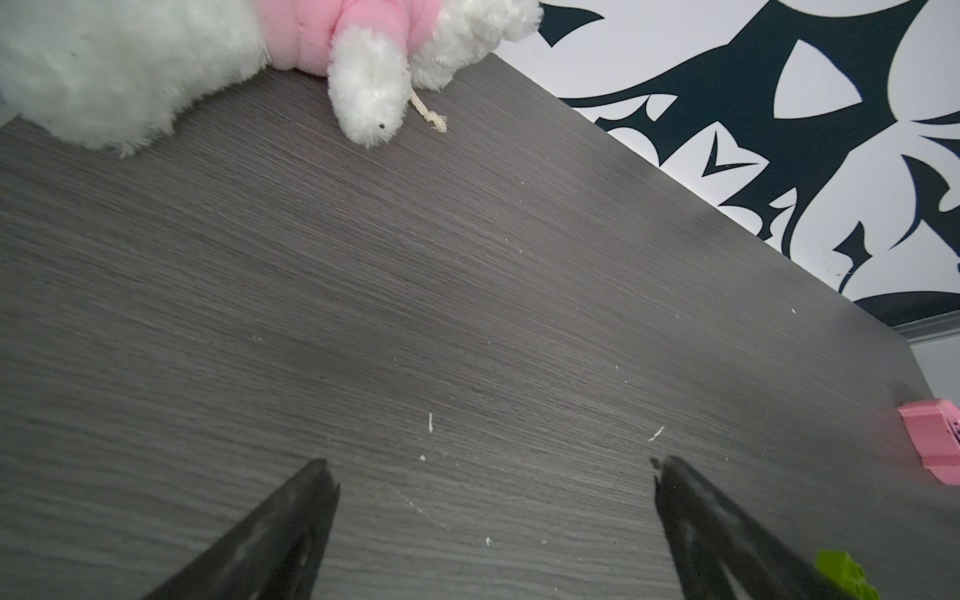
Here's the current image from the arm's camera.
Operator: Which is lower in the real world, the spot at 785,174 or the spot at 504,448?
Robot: the spot at 504,448
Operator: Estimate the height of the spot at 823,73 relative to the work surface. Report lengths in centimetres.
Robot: 17 centimeters
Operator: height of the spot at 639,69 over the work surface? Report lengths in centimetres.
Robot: 7 centimeters
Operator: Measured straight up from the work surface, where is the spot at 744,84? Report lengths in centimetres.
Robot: 12 centimeters
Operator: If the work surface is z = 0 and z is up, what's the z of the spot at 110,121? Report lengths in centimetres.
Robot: 2 centimeters
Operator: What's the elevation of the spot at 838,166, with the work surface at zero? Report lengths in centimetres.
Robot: 12 centimeters
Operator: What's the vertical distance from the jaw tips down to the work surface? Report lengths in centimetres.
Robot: 10 centimeters
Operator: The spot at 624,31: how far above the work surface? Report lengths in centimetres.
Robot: 9 centimeters
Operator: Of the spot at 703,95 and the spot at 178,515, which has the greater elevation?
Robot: the spot at 703,95
